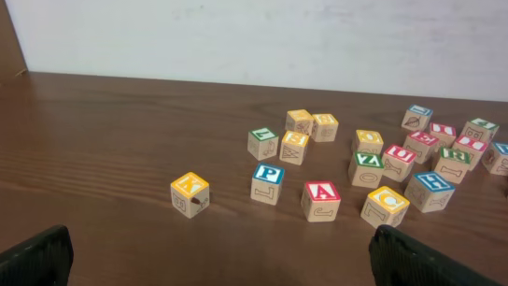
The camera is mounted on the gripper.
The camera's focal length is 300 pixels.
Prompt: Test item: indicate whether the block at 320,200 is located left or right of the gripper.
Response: Right.

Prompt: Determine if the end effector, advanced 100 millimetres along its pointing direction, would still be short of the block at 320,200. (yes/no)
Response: Yes.

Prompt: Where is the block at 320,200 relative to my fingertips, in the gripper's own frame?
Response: Right by 101 millimetres, down by 117 millimetres, forward by 171 millimetres.

